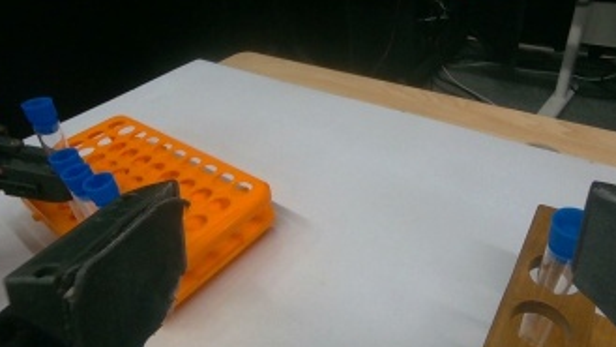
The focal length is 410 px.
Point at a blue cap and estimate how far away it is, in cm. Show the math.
Location: (566, 218)
Opposite edges: (559, 259), (569, 209)
Apparent size = √((569 - 559)² + (259 - 209)²) = 51 px
Actual size ≈ 2.0 cm
Depth = focal length · actual size / apparent size = 410 · 2.0 / 51 = 16.1 cm
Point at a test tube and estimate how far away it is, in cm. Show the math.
Location: (38, 107)
Opposite edges: (34, 97), (54, 150)
Apparent size = √((54 - 34)² + (150 - 97)²) = 57 px
Actual size ≈ 3.4 cm
Depth = focal length · actual size / apparent size = 410 · 3.4 / 57 = 24.5 cm
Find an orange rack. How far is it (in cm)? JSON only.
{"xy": [227, 216], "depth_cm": 29.5}
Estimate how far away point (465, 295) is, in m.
0.278
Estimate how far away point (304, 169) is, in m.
0.411
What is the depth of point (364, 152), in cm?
42.4
